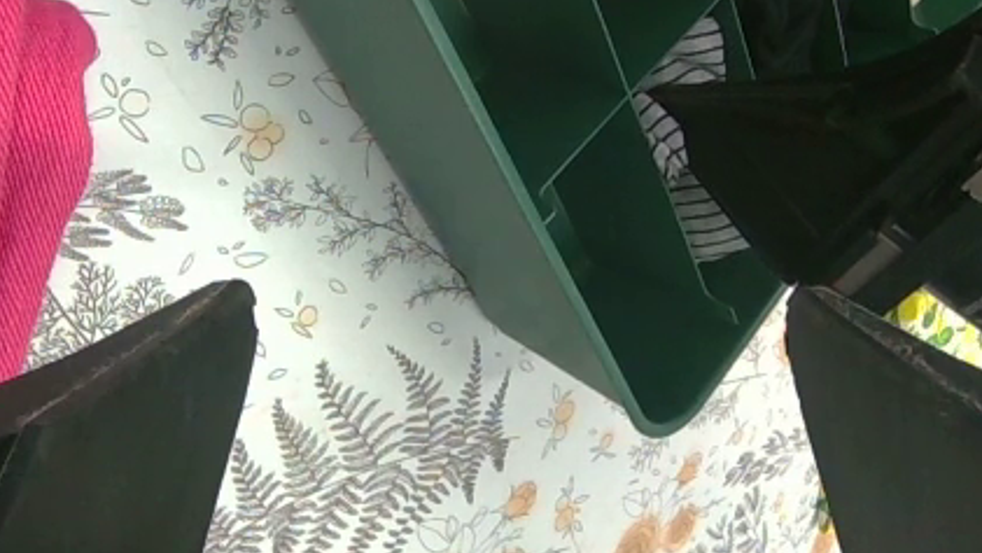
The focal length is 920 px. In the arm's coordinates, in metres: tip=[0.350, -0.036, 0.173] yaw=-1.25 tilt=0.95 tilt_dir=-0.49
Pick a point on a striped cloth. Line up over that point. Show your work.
Striped cloth: at (698, 61)
Spot straight below the gripper: (128, 148)
Error right in the image ≈ 0.183 m
Error up in the image ≈ 0.012 m
Image right, in the arm's axes = (cos(yaw), sin(yaw)) = (cos(-1.25), sin(-1.25)) = (0.315, -0.949)
Image up, in the arm's axes = (-sin(yaw), cos(yaw)) = (0.949, 0.315)
Move = error right · image right + error up · image up = 0.183 · (0.315, -0.949) + 0.012 · (0.949, 0.315) = (0.069, -0.170) m
Goal = tip + move = (0.350, -0.036) + (0.069, -0.170) = (0.419, -0.206) m
Length of the move = √(0.069² + (-0.170)²) = 0.183 m
Already lined up (within 0.02 m)? 0.183 ≥ 0.02, so no
